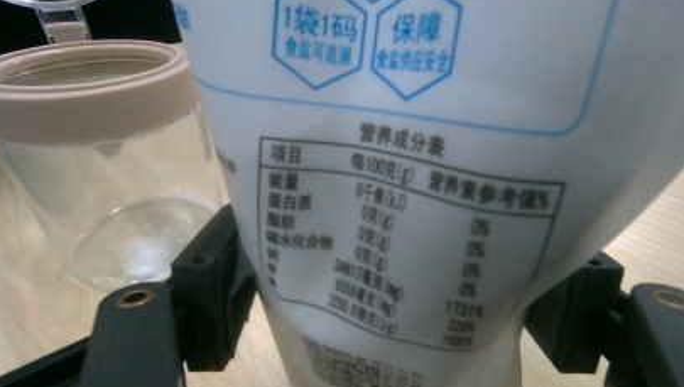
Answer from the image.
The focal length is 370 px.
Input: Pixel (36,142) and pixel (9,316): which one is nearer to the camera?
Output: pixel (36,142)
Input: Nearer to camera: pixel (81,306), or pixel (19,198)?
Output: pixel (81,306)
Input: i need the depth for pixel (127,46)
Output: 16.8 cm
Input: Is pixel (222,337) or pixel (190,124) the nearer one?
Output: pixel (222,337)
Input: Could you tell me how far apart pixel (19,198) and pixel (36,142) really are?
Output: 14.4 cm
